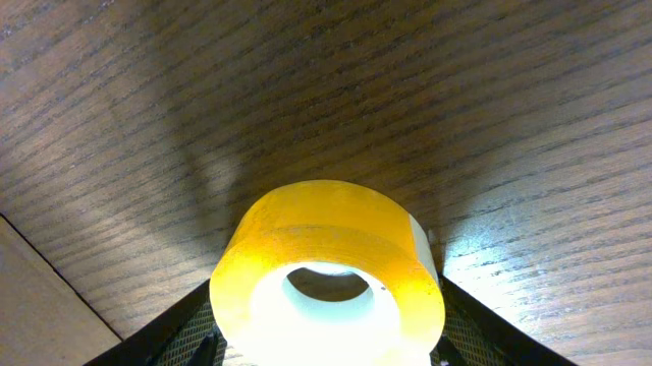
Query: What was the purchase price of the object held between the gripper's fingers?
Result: The photo cannot tell.
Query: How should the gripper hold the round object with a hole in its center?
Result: It should grip the object firmly by its opposite outer sides so that it does not slip.
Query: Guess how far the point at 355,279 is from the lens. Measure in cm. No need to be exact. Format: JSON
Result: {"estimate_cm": 9}
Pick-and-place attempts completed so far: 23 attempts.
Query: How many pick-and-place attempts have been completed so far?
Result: A total of 23 attempts have been completed so far.
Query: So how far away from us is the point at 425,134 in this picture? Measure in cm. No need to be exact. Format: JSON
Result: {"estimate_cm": 7}
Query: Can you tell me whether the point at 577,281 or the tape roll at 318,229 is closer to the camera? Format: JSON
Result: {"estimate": "tape roll at 318,229"}
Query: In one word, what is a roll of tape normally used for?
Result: Sticking
